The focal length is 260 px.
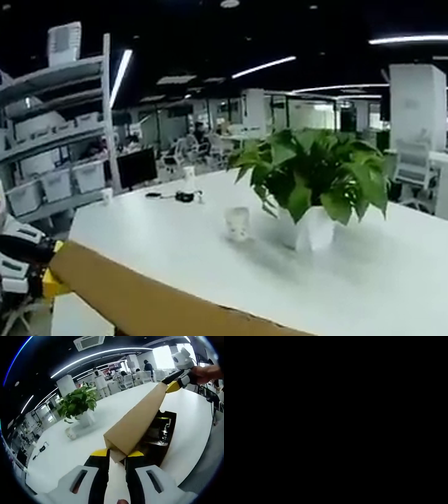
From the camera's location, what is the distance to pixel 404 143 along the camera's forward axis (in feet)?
8.699

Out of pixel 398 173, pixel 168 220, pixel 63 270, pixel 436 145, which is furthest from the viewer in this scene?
pixel 436 145

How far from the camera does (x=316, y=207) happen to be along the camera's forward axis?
0.552 m

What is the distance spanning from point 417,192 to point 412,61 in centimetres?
342.3

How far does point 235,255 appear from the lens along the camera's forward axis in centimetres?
61.5

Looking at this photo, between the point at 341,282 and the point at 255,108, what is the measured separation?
6.087 metres

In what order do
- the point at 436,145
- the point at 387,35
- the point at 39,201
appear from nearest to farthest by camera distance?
the point at 39,201, the point at 387,35, the point at 436,145

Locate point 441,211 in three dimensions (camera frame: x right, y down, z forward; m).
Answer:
(2.474, 0.340, 2.194)

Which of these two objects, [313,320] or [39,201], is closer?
[313,320]

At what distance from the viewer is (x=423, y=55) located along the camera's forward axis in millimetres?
3778

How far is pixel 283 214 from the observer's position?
2.017ft

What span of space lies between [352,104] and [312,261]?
19.727ft

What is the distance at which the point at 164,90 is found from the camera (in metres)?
6.371

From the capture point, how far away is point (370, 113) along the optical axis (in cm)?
531.4

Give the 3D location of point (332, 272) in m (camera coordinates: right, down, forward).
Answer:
(0.231, 0.219, 0.486)

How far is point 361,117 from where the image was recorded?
5.457 metres

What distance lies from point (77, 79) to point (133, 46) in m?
2.078

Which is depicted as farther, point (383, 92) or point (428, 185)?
point (383, 92)

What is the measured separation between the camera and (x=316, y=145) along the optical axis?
0.530 metres

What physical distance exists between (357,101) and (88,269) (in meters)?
6.446

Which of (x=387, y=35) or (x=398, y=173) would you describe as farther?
(x=387, y=35)

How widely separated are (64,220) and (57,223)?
11.8cm

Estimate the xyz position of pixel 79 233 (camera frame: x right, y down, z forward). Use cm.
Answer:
(-59.6, 22.5, 91.5)
